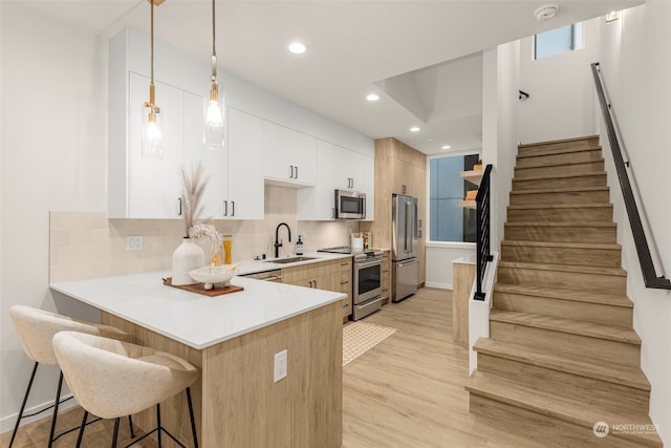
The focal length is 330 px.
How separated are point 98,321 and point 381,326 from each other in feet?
9.63

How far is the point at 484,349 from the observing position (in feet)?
7.72

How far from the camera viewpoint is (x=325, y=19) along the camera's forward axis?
2.29m

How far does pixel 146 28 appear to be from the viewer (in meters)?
2.42

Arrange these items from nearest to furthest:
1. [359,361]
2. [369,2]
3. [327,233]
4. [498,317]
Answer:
1. [369,2]
2. [498,317]
3. [359,361]
4. [327,233]

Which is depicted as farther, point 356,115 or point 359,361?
point 356,115

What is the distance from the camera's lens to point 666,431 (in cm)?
163

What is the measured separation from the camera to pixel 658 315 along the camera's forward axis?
5.94 ft

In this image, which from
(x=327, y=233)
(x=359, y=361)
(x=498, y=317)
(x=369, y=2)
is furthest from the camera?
(x=327, y=233)

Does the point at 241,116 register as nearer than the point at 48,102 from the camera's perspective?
No

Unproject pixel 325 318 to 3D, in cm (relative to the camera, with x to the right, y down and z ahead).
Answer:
(-5, 52, 180)

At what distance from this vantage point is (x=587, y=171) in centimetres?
367

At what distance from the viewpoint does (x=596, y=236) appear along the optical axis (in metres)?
2.94

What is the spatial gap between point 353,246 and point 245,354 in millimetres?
3871

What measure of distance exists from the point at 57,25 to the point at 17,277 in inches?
69.7

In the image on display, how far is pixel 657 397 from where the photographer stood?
5.79 ft

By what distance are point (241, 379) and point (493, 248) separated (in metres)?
2.52

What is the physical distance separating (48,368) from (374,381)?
2.41 m

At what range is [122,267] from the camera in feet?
8.58

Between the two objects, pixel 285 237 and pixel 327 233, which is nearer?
pixel 285 237

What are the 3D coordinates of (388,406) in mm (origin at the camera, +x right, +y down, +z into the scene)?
(384, 1323, 2371)

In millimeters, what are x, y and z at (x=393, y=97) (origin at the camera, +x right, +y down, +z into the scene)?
(672, -1465, 3775)

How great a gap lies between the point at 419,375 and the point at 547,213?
210 centimetres
